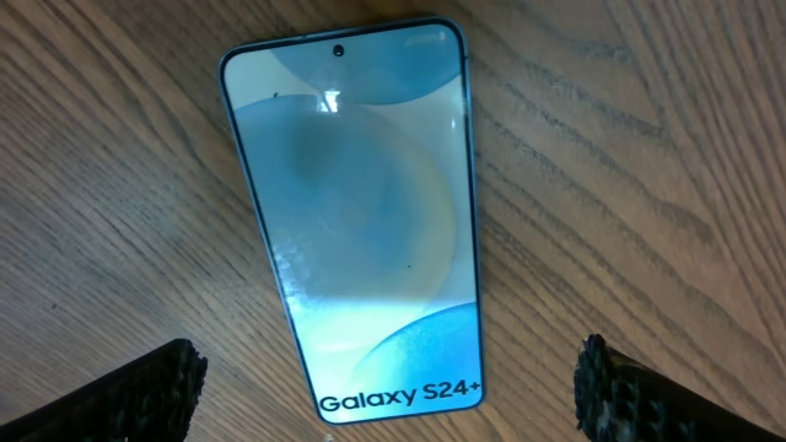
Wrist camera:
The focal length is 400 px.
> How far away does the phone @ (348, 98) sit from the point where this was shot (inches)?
about 4.7 inches
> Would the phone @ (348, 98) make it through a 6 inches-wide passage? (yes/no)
yes
